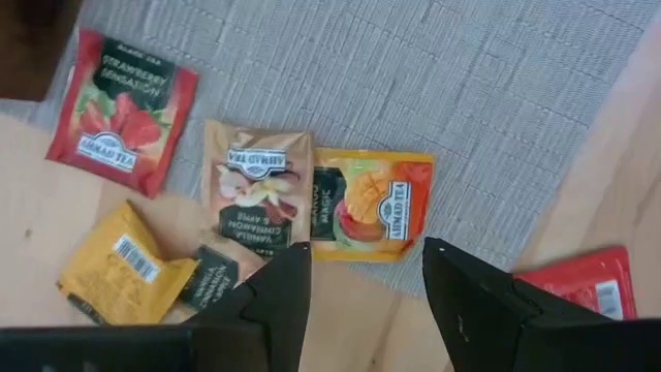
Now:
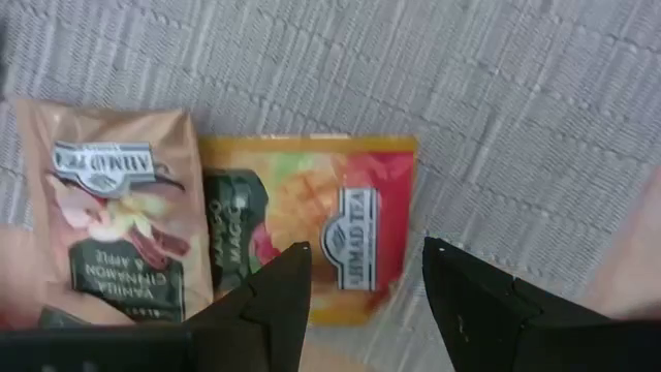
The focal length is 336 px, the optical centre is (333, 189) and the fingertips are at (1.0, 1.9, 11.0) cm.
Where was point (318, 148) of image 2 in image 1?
[378, 158]
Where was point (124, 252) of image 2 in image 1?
[257, 213]
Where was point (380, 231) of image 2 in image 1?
[412, 206]
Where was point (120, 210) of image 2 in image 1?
[260, 188]
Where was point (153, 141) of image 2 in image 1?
[287, 148]
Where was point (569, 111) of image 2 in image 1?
[517, 144]
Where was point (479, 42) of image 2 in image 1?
[470, 104]
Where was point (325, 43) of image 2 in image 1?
[385, 99]
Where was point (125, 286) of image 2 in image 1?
[254, 234]
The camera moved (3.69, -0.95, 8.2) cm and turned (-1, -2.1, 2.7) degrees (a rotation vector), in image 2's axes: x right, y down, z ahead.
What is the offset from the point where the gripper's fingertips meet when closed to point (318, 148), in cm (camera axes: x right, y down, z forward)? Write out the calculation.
Same point in image 1: (378, 158)
Lens distortion: small
With the camera's turn undone = (378, 158) rotated by (1, 2.1, -2.7) degrees = (389, 149)
Shift in x = 389 − 318 = 71 px
Pixels from centre = 389 − 333 = 56 px
Depth = (focal length × move right − pixels from centre × move ahead) / shift = (336 × 3.69 − 56 × 8.2) / 71 = (1239.84 − 459.2) / 71 = 780.64 / 71 = 11.0 cm
Right of the camera = (x − centre x) × depth / focal length = (318 − 333) × 11.0 / 336 = -0.5 cm
Down from the camera = (y − centre y) × depth / focal length = (148 − 189) × 11.0 / 336 = -1.3 cm
From the fingertips = (right, down, depth) − fingertips = (-0.5, -1.3, 11.0) − (1.0, 1.9, 11.0) = (-1.5, -3.2, 0.0) cm
Between the fingers? no
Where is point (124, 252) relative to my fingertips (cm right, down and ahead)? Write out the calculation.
Same point in image 1: (257, 213)
Lens distortion: small
With the camera's turn undone = (257, 213) rotated by (1, 2.1, -2.7) degrees = (271, 210)
Shift in x = 271 − 124 = 147 px
Pixels from centre = 271 − 333 = -62 px
Depth = (focal length × move right − pixels from centre × move ahead) / shift = (336 × 3.69 − (-62) × 8.2) / 147 = (1239.84 − (-508.4)) / 147 = 1748.24 / 147 = 11.9 cm
Right of the camera = (x − centre x) × depth / focal length = (124 − 333) × 11.9 / 336 = -7.4 cm
Down from the camera = (y − centre y) × depth / focal length = (252 − 189) × 11.9 / 336 = 2.2 cm
From the fingertips = (right, down, depth) − fingertips = (-7.4, 2.2, 11.9) − (1.0, 1.9, 11.0) = (-8.4, 0.3, 0.9) cm
Between the fingers? no
